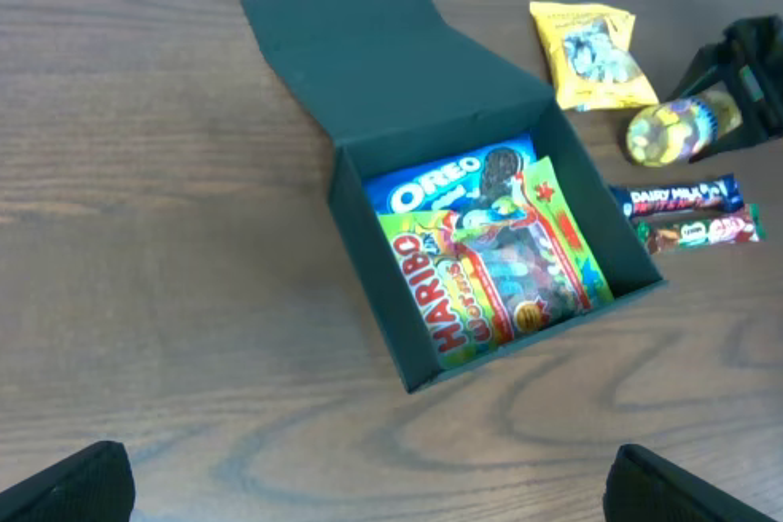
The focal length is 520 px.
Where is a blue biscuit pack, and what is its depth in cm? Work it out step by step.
Pixel: (462, 183)
Opposite edges: (446, 158), (466, 227)
Apparent size = sqrt((466 - 446)^2 + (227 - 158)^2) = 72 px
Actual size ≈ 6.1 cm
Distance = focal length * actual size / apparent size = 520 * 6.1 / 72 = 44.1 cm
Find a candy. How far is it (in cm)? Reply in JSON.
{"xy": [708, 193], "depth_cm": 49.2}
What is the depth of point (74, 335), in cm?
37.6
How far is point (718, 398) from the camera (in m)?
0.445
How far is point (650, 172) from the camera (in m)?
0.521
